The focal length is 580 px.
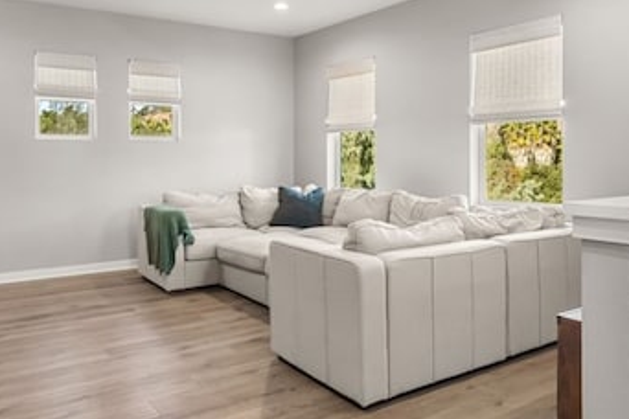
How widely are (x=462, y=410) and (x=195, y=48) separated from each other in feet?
16.0

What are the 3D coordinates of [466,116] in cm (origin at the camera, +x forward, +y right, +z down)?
(479, 128, -79)

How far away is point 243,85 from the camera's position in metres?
6.73

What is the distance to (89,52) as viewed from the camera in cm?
576

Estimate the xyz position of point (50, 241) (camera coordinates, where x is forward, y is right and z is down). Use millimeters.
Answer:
(5749, -2541, 289)

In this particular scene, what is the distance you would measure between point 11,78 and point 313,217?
10.3 ft

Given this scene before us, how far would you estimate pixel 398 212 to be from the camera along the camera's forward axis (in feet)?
16.5

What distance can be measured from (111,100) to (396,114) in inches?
114

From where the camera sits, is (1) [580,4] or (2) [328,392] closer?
(2) [328,392]

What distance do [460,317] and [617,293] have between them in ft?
6.25

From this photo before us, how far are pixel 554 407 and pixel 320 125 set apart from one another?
438cm

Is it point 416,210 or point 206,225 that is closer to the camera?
point 416,210

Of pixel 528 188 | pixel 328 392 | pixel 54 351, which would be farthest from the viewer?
pixel 528 188

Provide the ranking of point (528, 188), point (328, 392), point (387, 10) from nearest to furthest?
point (328, 392)
point (528, 188)
point (387, 10)

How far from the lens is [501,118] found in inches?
178

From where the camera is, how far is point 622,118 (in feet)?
12.1

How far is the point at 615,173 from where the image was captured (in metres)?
3.75

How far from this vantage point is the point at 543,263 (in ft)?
11.7

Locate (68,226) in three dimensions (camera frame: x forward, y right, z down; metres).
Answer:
(5.82, -2.40, 0.15)

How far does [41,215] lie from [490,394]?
449cm

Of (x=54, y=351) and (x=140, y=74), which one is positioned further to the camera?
(x=140, y=74)

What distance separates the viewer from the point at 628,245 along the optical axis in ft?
4.15

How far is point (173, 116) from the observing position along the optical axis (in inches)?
249
